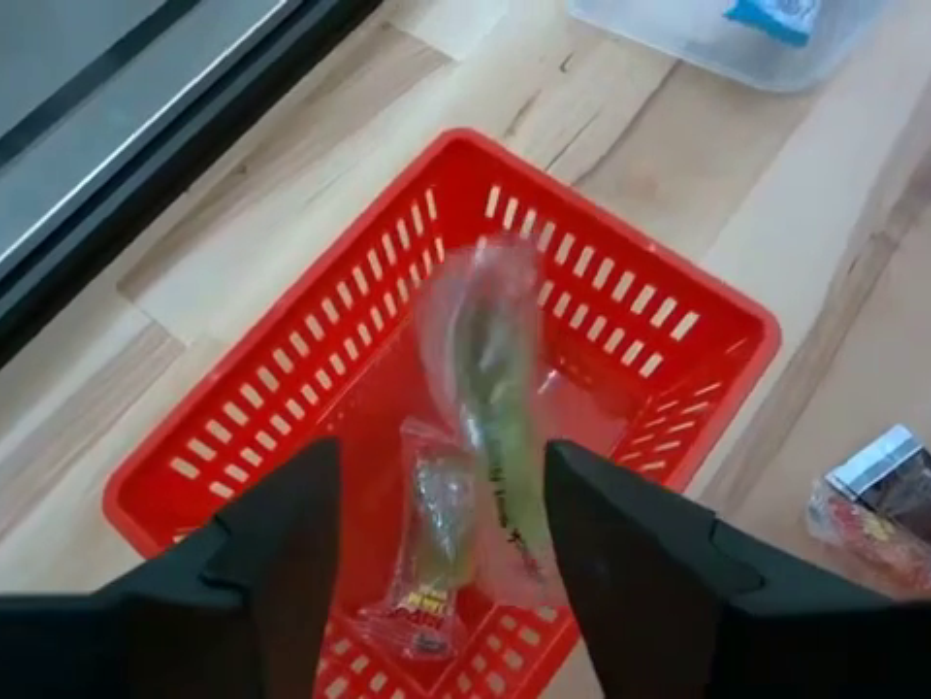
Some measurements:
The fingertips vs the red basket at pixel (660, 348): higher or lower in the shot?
lower

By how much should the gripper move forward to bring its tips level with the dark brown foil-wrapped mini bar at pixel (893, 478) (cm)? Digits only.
7.5

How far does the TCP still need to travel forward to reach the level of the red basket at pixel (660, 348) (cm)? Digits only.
8.7

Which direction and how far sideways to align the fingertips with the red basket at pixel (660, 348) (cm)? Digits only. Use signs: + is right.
7.4

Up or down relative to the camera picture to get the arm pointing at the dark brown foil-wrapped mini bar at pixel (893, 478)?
down

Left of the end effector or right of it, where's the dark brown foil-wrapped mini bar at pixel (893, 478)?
right

